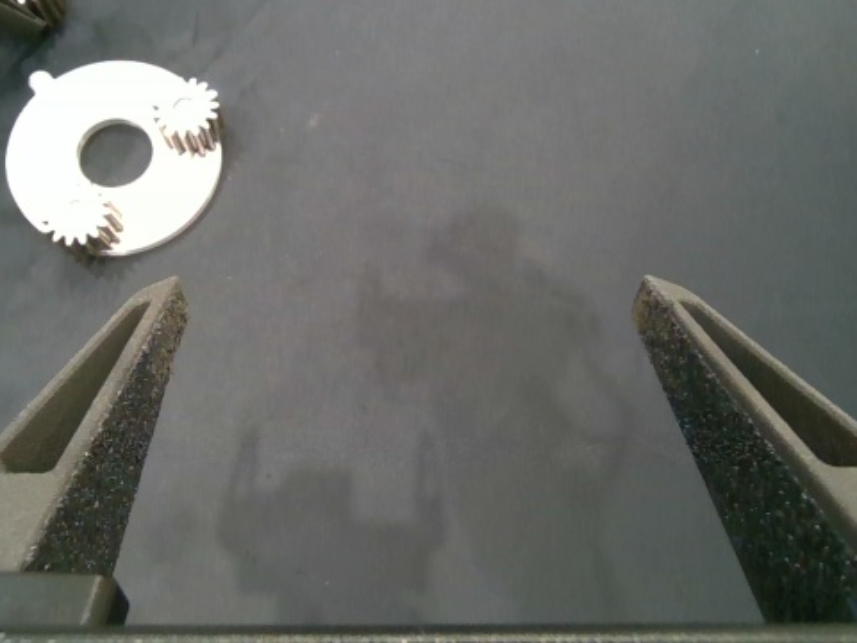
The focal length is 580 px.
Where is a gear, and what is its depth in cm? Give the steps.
Pixel: (188, 116)
Endpoints: (174, 97), (215, 146)
Span in pixels = sqrt((215 - 174)^2 + (146 - 97)^2) = 64 px
Actual span: about 4.1 cm
Distance from the camera = focal length * actual span / span in pixels = 580 * 4.1 / 64 = 37.2 cm
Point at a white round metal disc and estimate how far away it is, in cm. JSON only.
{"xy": [104, 95], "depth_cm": 38.8}
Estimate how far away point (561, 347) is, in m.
0.375
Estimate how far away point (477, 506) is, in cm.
35.1
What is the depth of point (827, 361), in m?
0.383
